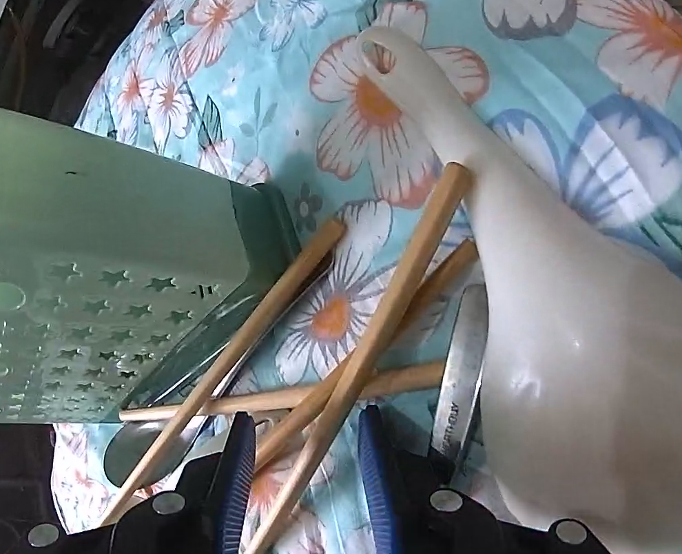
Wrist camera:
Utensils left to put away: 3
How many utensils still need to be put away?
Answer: There are 3 utensils left to put away.
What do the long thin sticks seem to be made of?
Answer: Wood or bamboo
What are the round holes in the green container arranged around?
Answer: Most of the holes are star-shaped, not round.
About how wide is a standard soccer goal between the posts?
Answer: About 7.3 metres
Please compare the surface at <215, 122> and the white rice paddle at <583, 306> and say which is nearer to the camera.
Answer: The white rice paddle at <583, 306> is nearer the lens.
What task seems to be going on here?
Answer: The gripper seems to be picking up utensils, perhaps to put them in the green container.
I want to know how far the white rice paddle at <583, 306> is from the surface at <215, 122>.
Answer: ~182 millimeters
The surface at <169, 302> vs the surface at <568, 457>: how much deeper into the scene is the first?
Answer: By about 61 millimeters.
